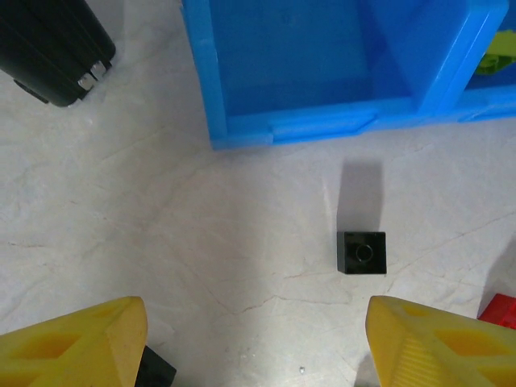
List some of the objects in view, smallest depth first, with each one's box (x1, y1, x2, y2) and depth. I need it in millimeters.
- small black cube: [337, 232, 387, 274], 235 mm
- blue plastic bin: [183, 0, 516, 149], 266 mm

